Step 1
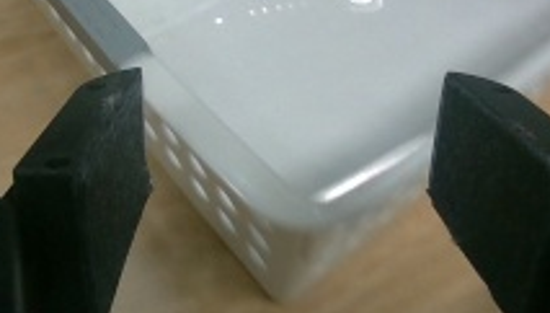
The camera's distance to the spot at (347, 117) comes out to 238 millimetres.
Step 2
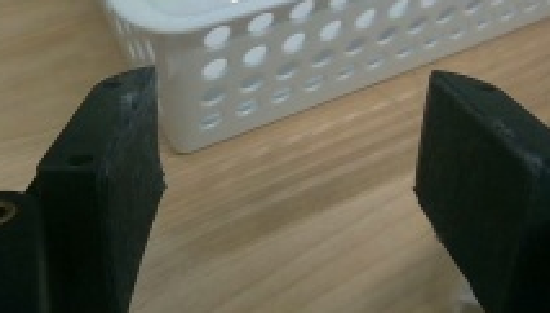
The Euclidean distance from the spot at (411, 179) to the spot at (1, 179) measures 161 millimetres.
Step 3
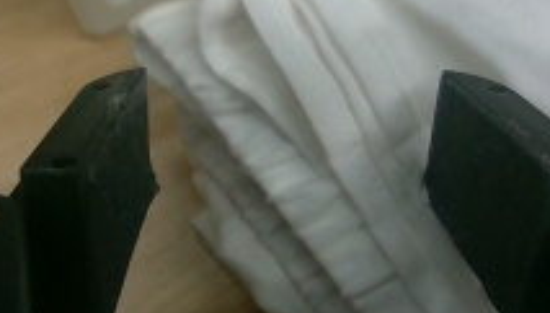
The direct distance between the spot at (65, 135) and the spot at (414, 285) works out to 64 millimetres.
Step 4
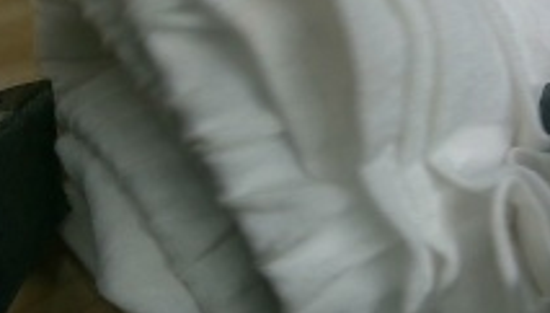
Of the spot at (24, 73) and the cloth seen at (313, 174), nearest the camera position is the cloth seen at (313, 174).
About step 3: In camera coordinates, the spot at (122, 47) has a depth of 181 millimetres.
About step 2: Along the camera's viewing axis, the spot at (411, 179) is 231 millimetres out.
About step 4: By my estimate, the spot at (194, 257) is 73 millimetres from the camera.
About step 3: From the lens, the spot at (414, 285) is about 101 millimetres away.
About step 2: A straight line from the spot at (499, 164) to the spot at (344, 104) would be 168 millimetres long.
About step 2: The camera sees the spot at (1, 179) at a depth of 211 millimetres.
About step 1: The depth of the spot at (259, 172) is 131 millimetres.
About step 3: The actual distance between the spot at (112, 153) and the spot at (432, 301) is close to 60 millimetres.
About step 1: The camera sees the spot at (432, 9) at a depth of 278 millimetres.
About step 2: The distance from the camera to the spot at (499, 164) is 81 millimetres.
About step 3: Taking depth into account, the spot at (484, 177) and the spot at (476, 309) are 28 millimetres apart.
